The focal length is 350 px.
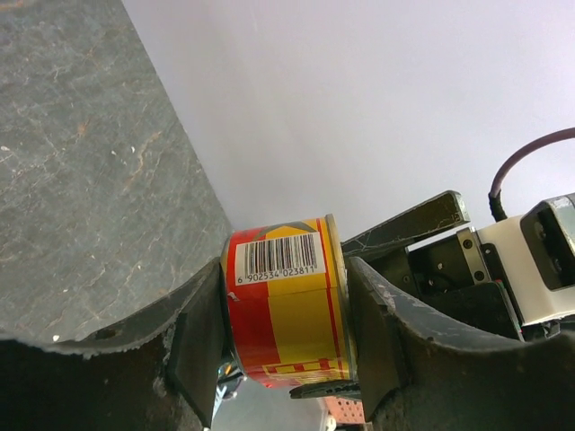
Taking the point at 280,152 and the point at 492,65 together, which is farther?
the point at 280,152

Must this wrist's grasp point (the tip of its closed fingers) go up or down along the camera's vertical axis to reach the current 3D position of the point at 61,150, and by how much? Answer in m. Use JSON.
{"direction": "up", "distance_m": 0.107}

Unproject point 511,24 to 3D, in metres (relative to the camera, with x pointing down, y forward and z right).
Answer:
(-0.334, 0.608, 0.383)

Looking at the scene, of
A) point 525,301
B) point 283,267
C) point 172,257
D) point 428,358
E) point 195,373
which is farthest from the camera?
point 172,257

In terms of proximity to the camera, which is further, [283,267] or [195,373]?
[283,267]

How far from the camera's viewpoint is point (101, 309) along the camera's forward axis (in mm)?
455

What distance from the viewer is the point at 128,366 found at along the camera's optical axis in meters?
0.051

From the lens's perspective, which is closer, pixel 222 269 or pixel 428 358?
pixel 428 358

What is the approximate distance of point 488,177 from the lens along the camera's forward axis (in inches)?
28.12

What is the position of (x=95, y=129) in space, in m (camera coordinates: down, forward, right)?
(-0.131, 0.535, -0.304)

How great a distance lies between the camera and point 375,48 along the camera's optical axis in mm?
667

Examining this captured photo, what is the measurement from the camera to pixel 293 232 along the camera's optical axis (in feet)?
0.441

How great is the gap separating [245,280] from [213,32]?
731mm

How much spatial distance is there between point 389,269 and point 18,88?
0.505 metres

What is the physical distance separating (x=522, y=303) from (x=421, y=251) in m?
0.059

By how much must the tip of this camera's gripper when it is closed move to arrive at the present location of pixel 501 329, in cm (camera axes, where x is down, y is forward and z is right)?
(4.1, 3.4, 11.3)

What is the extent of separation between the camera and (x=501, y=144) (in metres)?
0.684

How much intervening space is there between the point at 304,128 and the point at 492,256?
23.58 inches

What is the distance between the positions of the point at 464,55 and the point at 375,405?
71.4 centimetres

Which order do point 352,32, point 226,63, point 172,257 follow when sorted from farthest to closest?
point 226,63 → point 352,32 → point 172,257

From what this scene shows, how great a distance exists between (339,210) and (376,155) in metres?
0.151

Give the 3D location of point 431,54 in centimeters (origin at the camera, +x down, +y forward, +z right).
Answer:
(-30.1, 65.0, 26.0)

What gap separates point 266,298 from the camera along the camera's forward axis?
119 mm

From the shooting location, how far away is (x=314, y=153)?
771 millimetres

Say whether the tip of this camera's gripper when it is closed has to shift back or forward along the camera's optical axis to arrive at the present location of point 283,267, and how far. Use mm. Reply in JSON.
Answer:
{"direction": "back", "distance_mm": 26}

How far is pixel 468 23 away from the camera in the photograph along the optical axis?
0.621m

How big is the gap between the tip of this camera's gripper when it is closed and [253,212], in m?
0.712
